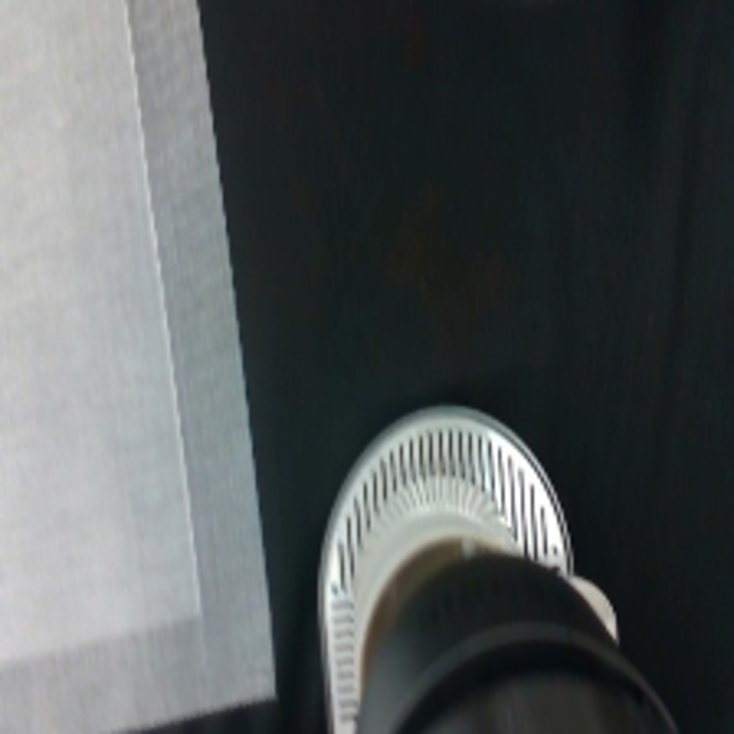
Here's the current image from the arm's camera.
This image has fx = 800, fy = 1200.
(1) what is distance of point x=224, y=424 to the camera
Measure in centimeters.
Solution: 49.0 cm
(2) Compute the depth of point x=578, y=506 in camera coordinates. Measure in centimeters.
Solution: 49.3 cm
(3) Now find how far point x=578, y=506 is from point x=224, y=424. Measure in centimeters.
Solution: 21.8 cm
